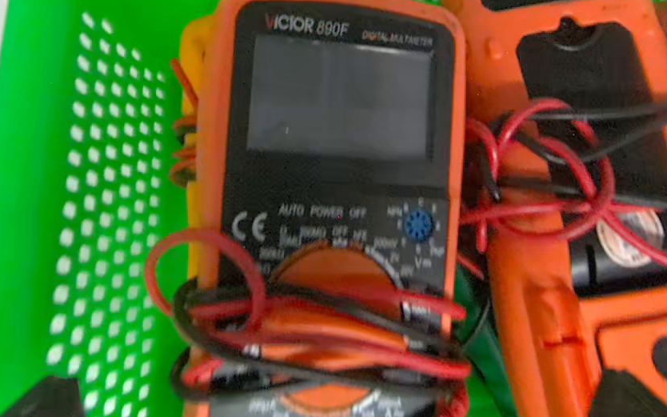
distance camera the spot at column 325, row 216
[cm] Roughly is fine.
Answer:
16 cm
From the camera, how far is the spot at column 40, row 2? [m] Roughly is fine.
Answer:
0.15 m
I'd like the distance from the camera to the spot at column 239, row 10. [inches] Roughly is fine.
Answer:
6 in
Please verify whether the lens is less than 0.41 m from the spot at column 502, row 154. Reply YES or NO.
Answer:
YES
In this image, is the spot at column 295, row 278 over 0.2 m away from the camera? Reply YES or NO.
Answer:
NO
